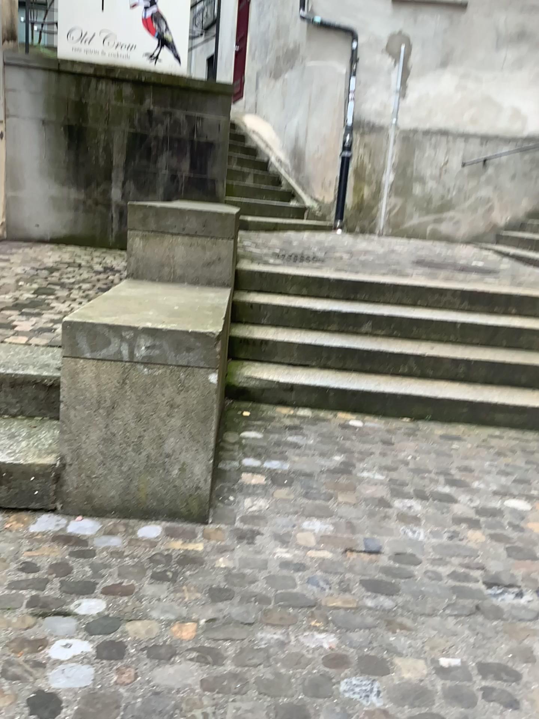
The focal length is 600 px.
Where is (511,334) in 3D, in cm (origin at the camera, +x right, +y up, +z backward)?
(148, 11, -363)

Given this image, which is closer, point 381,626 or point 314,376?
point 381,626

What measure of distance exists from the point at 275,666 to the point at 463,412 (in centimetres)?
208

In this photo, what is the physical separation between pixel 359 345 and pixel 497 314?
996 millimetres

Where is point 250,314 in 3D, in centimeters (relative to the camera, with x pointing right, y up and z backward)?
(-11, 23, -366)

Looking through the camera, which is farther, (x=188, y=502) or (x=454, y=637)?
(x=188, y=502)

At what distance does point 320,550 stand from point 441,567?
1.23 feet

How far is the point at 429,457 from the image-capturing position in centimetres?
263

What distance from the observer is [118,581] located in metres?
1.65

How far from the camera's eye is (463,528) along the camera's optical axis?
6.87 feet

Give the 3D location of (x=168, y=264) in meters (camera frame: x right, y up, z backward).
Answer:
(-0.46, 0.40, -2.76)

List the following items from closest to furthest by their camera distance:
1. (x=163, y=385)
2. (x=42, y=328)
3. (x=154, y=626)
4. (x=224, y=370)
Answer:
(x=154, y=626)
(x=163, y=385)
(x=42, y=328)
(x=224, y=370)

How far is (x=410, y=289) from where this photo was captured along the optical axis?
392cm

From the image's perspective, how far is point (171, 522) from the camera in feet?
6.43

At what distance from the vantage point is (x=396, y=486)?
7.75 ft

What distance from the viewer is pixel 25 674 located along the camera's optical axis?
4.37 ft

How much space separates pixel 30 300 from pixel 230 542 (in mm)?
1972

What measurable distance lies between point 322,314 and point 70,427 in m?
2.07

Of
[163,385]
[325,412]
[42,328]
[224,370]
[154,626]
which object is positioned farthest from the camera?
[224,370]

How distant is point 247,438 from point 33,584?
1222mm

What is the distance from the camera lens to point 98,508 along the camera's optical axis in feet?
6.54

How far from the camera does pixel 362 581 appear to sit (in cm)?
175

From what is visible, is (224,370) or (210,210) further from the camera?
(224,370)
